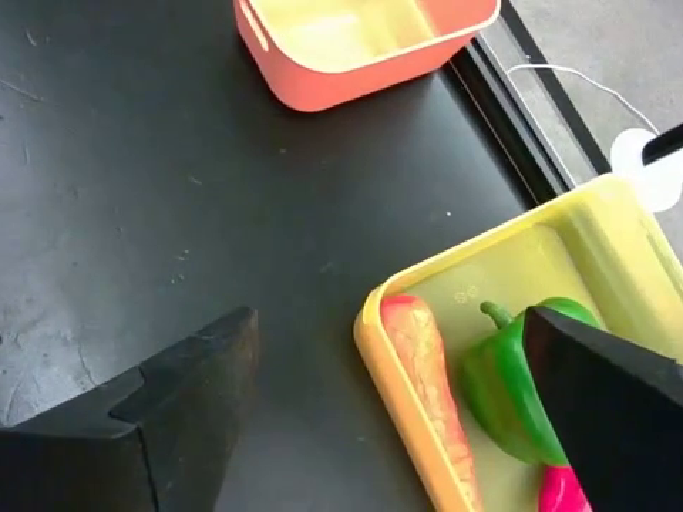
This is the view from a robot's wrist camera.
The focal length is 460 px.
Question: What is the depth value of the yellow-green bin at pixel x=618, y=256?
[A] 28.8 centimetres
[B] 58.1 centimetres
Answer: A

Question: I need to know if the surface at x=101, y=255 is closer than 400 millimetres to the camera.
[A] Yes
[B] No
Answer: A

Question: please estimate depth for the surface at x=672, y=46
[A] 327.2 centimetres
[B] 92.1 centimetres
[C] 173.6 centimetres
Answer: C

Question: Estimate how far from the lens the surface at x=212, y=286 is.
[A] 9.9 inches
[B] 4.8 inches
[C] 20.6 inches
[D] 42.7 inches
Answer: A

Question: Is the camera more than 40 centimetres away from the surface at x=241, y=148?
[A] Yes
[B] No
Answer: B

